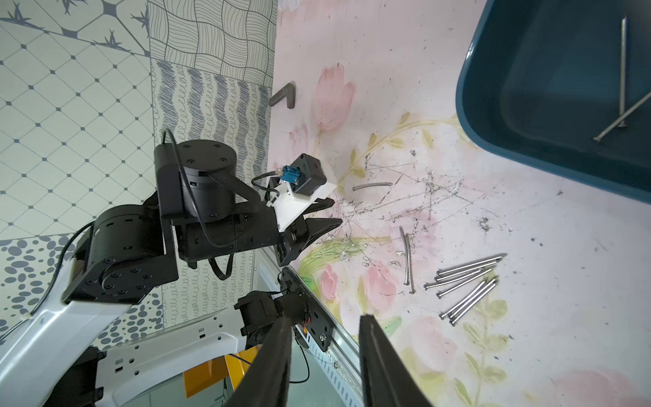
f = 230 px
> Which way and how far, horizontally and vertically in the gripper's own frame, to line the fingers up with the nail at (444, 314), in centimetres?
14.5 right; 15.1 down
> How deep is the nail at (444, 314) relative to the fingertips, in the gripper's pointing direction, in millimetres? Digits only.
126
